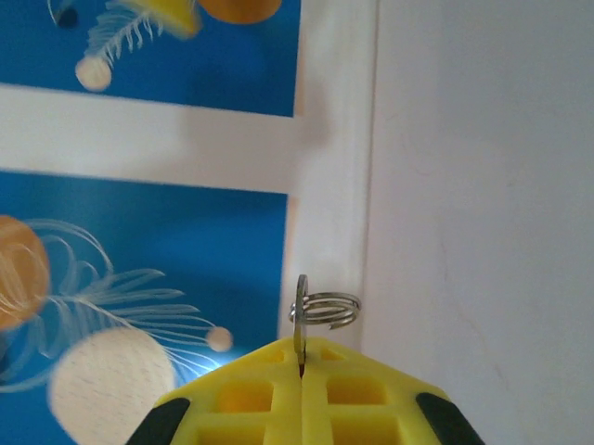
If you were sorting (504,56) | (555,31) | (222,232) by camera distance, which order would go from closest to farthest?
(555,31) → (504,56) → (222,232)

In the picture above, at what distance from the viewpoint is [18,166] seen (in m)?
0.524

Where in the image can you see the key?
(301, 320)

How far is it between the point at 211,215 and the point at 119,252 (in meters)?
0.143

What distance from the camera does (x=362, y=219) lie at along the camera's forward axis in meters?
0.581

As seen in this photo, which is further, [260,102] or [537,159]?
[260,102]

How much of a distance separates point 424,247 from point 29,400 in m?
0.564

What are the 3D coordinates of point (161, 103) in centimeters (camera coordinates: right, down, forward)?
(-20.9, -18.3, 56.0)

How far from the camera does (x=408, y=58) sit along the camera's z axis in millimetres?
462

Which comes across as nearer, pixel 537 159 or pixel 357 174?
pixel 537 159

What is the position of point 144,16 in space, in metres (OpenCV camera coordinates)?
(-0.240, -0.323, 0.566)

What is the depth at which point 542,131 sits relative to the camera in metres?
0.238

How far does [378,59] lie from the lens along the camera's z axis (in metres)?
0.581

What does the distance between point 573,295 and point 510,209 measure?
75mm

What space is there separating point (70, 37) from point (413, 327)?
63.4 cm

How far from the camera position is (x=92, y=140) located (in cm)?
54.1

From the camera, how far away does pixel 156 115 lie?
1.827 ft

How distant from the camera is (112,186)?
53.9 cm
